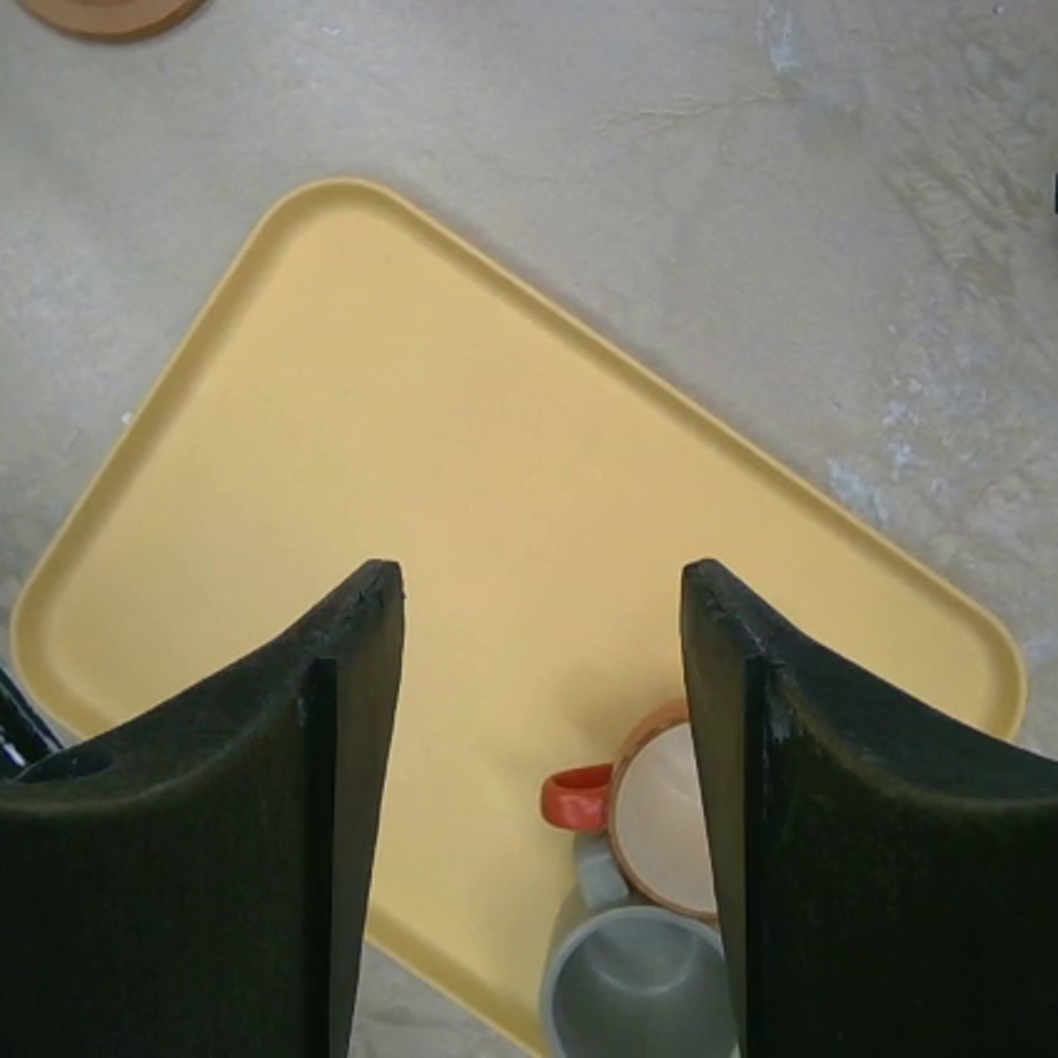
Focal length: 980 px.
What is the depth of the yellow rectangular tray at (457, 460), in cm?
35.1
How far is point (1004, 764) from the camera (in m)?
0.071
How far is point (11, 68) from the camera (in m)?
0.340
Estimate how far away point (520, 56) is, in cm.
33.1
